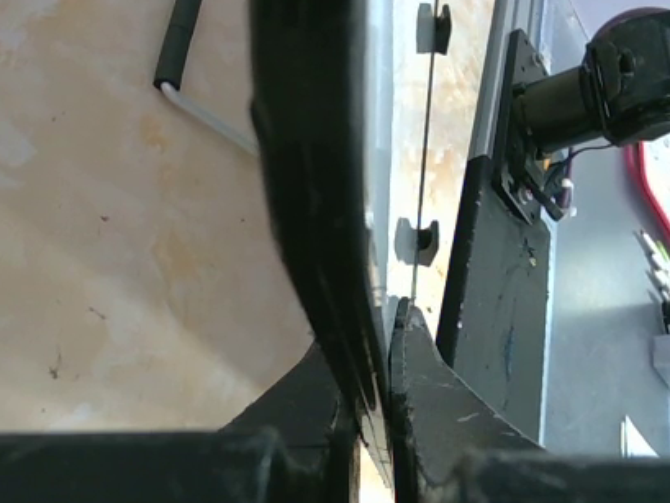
A string stretched from pixel (64, 256) to pixel (144, 412) would measure 5.9 centimeters.
When pixel (64, 256) and pixel (212, 341) are compared by camera distance, the farther is pixel (212, 341).
The camera sees pixel (621, 222) at a depth of 74.0 centimeters.
Pixel (328, 315) has a depth from the camera of 6.7 centimeters.
In this image, the depth of pixel (526, 330) is roughly 47.1 centimeters.
Seen from the camera, pixel (557, 464) lies at a depth of 3.3 centimeters.
